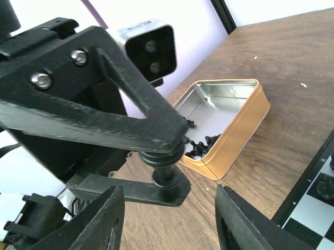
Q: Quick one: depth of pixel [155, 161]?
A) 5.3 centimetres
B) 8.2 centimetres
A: B) 8.2 centimetres
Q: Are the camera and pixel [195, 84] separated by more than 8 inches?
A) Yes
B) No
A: A) Yes
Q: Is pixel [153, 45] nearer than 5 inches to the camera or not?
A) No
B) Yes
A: A) No
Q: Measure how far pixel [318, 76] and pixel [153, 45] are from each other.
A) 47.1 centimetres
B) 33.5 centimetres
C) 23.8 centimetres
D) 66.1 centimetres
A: B) 33.5 centimetres
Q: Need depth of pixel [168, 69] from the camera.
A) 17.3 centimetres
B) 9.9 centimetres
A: A) 17.3 centimetres
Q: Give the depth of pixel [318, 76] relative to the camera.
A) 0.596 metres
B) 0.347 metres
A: B) 0.347 metres
